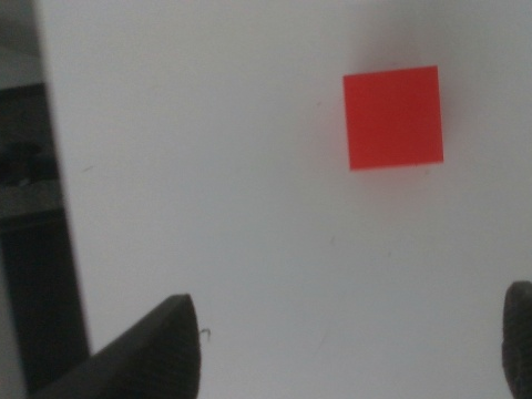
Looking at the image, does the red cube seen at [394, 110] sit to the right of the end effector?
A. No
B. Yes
B. Yes
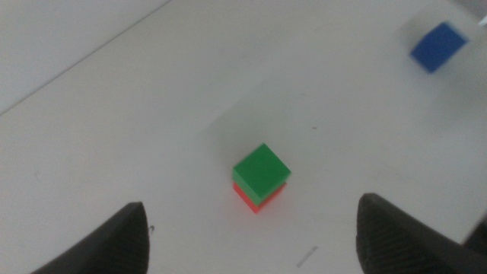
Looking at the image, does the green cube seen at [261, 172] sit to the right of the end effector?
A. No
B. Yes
B. Yes
